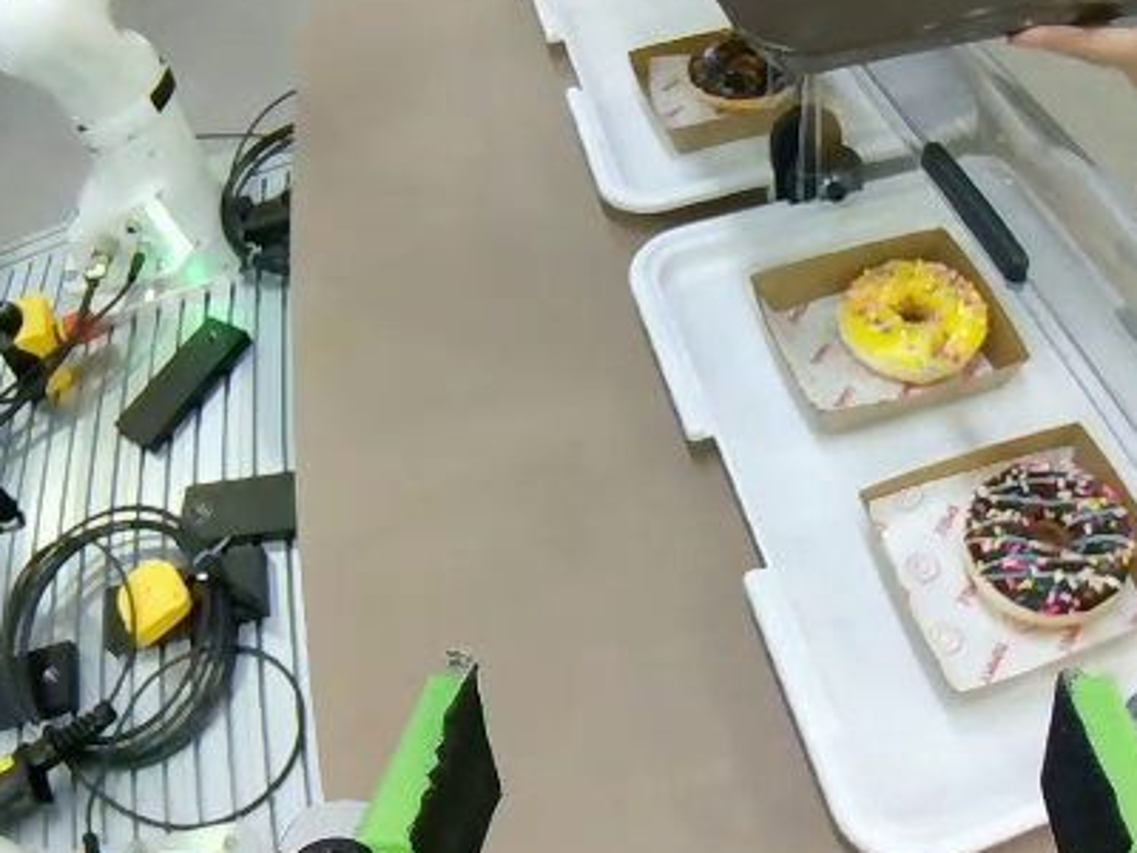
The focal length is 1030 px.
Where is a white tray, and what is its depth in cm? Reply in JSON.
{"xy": [925, 766], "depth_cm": 48.7}
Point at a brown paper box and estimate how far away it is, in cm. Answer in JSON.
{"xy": [785, 288], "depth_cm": 68.2}
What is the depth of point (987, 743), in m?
0.492
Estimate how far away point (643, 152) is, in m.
0.802
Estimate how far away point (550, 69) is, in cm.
91.5
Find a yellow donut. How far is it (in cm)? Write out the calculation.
Location: (911, 317)
Edges: (839, 321), (987, 321)
Size in the image = 987 − 839 = 148 px
Physical size ≈ 9.4 cm
Depth = focal length × physical size ÷ size in the image = 1030 × 9.4 ÷ 148 = 65.4 cm
